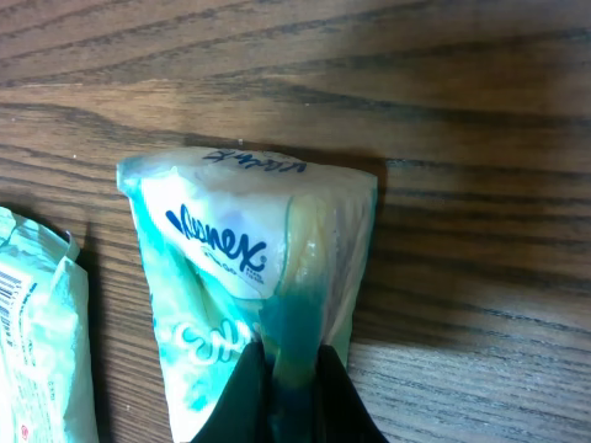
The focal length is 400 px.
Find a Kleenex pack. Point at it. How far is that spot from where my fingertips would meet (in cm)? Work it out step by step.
Where the fingertips would meet: at (302, 366), depth ≈ 9.5 cm
Kleenex pack: at (253, 219), depth ≈ 6.6 cm
Forward = object depth - fingertip depth = 6.6 - 9.5 = -2.9 cm
Right of the fingertips ≈ -0.8 cm
Down from the fingertips ≈ -3.5 cm
Distance = √(forward² + right² + down²) = √((-2.9)² + (-0.8)² + (-3.5)²) = 4.6 cm
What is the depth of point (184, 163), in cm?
7.9
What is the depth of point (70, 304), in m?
0.12
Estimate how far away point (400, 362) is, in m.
0.10
